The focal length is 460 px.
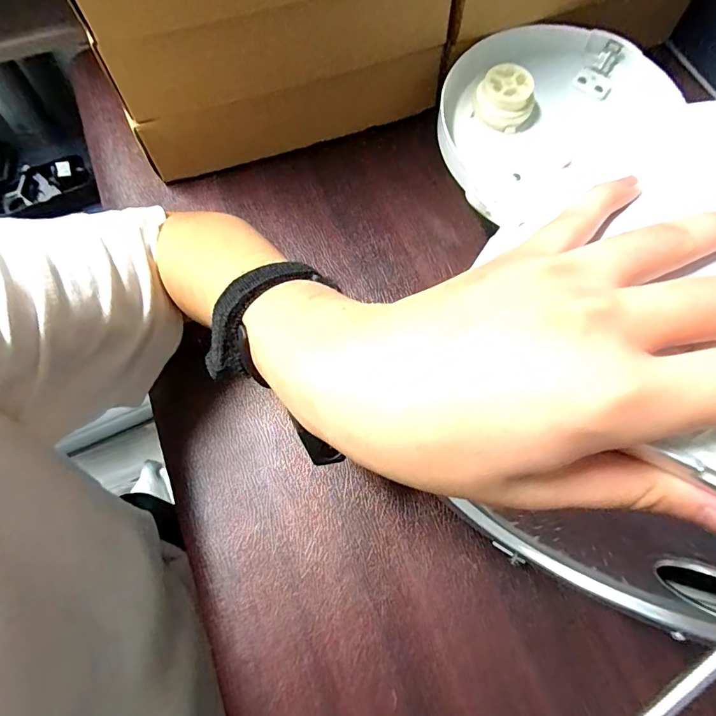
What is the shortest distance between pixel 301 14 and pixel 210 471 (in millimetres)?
340

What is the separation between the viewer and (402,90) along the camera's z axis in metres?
0.424

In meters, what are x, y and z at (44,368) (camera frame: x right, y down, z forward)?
(-0.171, 0.006, 0.252)

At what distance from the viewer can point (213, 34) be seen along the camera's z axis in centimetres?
32.4

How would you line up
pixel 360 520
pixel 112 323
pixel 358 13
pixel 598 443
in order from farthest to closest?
1. pixel 358 13
2. pixel 360 520
3. pixel 112 323
4. pixel 598 443

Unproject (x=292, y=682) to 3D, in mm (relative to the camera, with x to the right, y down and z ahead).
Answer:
(-41, 200, 284)

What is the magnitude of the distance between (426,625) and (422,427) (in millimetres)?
222

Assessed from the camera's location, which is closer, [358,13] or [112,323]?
[112,323]

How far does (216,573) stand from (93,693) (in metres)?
0.085

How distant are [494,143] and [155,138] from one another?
0.953ft

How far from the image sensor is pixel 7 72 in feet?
1.635

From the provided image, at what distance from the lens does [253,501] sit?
0.323 meters

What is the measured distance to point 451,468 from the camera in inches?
5.32

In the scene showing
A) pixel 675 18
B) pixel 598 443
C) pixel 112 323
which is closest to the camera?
pixel 598 443

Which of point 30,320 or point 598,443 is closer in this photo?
point 598,443

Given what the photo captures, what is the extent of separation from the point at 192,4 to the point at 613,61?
369mm

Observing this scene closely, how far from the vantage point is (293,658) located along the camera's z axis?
0.289 metres

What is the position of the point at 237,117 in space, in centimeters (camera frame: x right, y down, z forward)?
(-10.2, -20.5, 39.3)

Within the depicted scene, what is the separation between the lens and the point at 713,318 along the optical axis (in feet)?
0.384

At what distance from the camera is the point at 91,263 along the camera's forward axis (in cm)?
24.8

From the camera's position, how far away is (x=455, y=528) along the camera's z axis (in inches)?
12.54

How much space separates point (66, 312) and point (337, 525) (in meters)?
0.211

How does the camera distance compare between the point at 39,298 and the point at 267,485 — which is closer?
the point at 39,298
